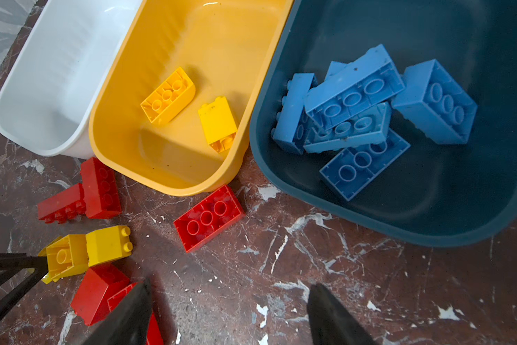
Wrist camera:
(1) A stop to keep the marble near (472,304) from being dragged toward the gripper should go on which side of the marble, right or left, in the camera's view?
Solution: left
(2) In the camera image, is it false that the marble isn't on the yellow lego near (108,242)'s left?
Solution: no
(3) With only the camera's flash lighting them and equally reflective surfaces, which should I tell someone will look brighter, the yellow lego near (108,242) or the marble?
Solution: the marble
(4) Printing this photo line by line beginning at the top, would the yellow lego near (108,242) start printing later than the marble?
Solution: no
